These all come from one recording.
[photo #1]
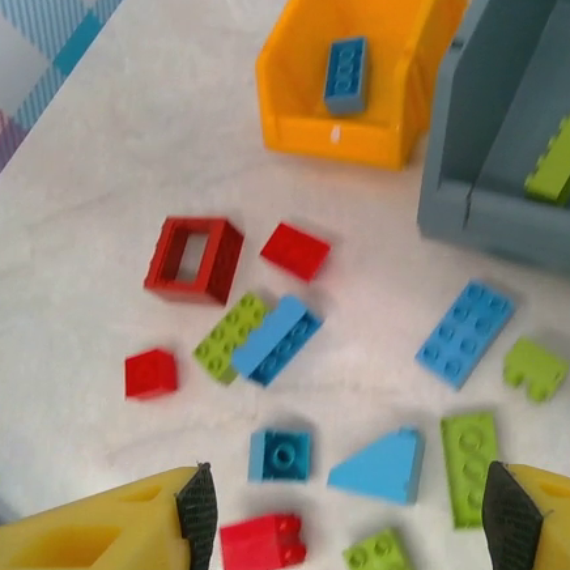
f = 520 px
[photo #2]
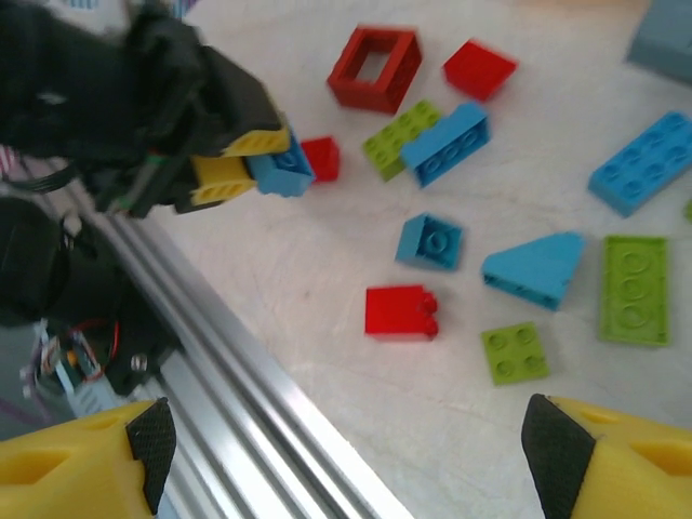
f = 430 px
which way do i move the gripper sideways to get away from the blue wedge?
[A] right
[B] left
B
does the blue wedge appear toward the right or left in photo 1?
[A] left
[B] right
B
